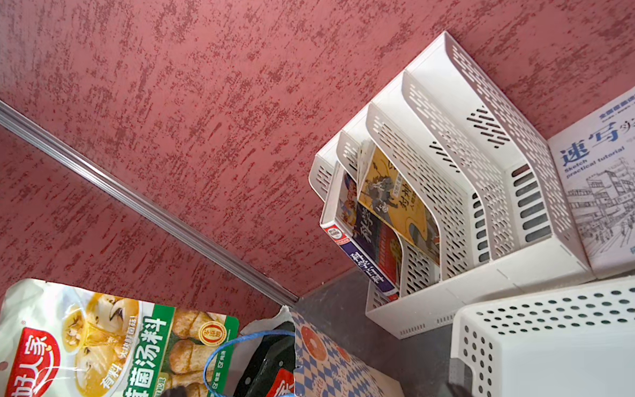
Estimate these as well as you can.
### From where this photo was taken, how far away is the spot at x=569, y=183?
21.4 inches

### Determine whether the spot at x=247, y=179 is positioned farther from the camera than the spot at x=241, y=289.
nope

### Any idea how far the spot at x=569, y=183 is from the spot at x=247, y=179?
24.2 inches

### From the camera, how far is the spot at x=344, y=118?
26.8 inches

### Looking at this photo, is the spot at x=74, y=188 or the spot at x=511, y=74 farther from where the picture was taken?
the spot at x=74, y=188

